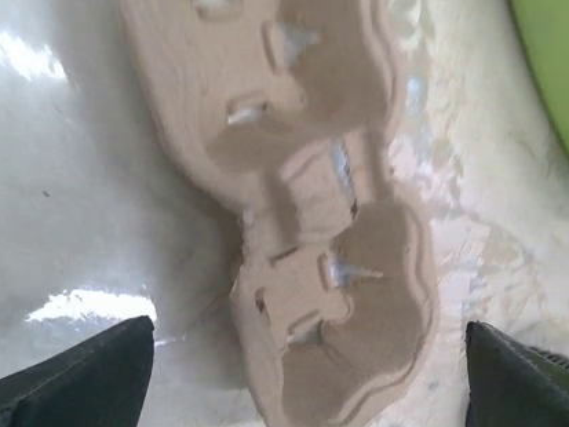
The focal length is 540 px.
- the spot at pixel (x=106, y=346)-the spot at pixel (x=6, y=305) closer to camera: spot at pixel (x=106, y=346)
- the spot at pixel (x=520, y=210) distance from lens (inches): 13.7
- farther one between the spot at pixel (x=295, y=354) and the spot at pixel (x=178, y=7): spot at pixel (x=295, y=354)
